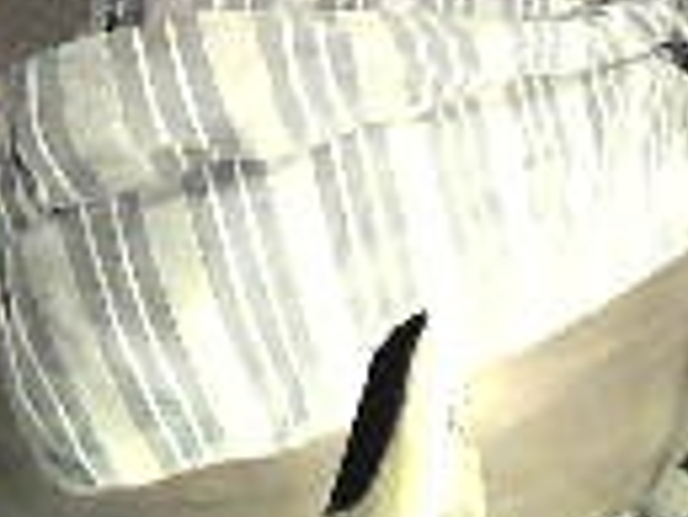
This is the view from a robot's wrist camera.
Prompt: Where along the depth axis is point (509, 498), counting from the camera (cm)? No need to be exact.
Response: 31 centimeters

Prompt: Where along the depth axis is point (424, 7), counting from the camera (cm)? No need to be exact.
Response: 18 centimeters

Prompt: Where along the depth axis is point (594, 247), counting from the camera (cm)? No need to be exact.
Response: 24 centimeters

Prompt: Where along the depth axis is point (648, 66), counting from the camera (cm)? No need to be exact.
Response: 22 centimeters

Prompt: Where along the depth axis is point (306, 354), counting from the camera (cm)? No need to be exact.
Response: 21 centimeters

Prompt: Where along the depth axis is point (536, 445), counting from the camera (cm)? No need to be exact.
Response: 30 centimeters

